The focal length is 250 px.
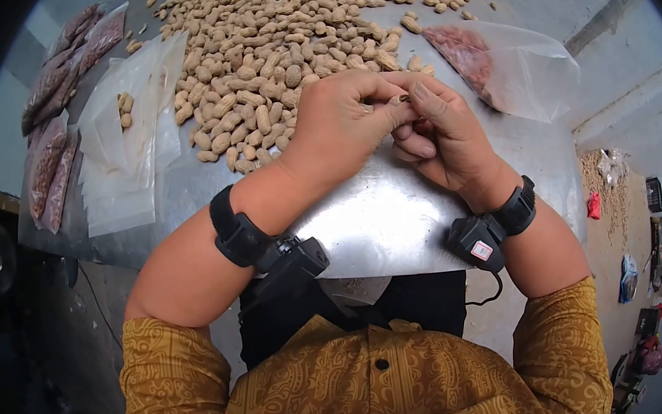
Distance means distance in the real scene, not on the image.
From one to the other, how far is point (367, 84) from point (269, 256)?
0.505 ft

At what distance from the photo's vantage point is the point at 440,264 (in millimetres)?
240

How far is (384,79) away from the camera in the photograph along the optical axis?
0.17m

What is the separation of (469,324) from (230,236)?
1.23 m

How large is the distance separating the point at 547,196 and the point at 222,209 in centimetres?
39.8

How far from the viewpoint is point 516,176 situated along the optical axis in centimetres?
18.1

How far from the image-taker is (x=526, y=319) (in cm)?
19.7

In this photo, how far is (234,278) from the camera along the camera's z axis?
0.621 ft

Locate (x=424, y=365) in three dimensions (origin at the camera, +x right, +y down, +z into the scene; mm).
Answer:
(86, 148, 182)

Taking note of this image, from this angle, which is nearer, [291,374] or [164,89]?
[291,374]

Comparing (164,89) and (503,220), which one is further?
(164,89)

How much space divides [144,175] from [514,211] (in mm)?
405

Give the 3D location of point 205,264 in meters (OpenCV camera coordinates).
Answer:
(-0.097, 0.043, 0.169)

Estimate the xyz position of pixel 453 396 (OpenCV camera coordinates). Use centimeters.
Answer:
(9.7, 15.2, 13.5)

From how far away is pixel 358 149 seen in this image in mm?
169

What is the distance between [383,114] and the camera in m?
0.17

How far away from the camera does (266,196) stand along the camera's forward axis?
0.17 m

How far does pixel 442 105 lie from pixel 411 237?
13.5 cm

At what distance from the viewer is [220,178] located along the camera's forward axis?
25.3cm

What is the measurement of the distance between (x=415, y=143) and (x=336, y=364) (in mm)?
215
